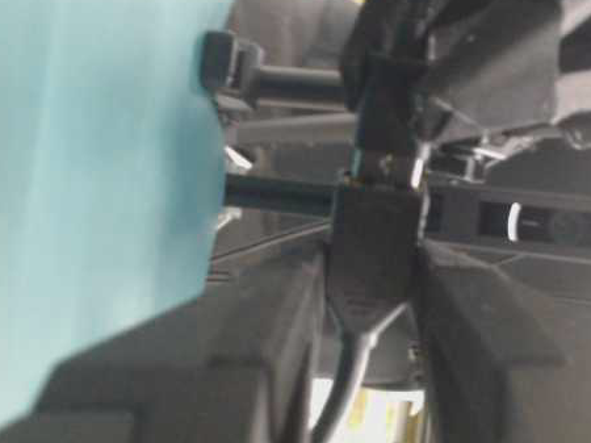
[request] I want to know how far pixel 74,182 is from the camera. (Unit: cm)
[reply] 37 cm.
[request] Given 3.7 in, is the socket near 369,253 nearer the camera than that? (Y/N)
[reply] N
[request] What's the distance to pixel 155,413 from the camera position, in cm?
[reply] I'd estimate 8 cm.
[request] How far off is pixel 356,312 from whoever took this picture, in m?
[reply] Maybe 0.16 m.
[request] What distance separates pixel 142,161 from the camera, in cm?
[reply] 43 cm.
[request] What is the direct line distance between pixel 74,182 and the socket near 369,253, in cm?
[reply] 24 cm or so.
